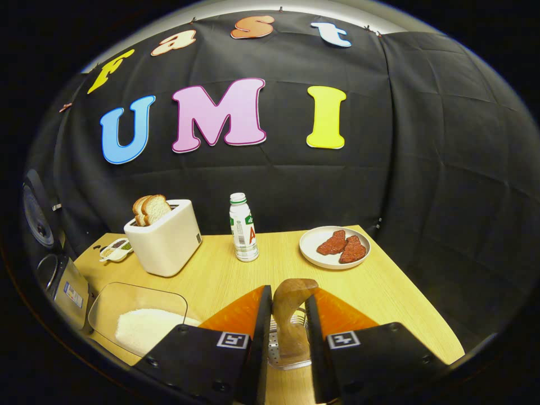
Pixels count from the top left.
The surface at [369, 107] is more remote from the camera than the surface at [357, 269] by 230 millimetres.
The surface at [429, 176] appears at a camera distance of 541 millimetres.
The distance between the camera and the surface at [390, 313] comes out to 223 millimetres.
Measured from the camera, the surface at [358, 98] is 585 millimetres away.
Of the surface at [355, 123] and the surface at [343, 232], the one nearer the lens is the surface at [343, 232].
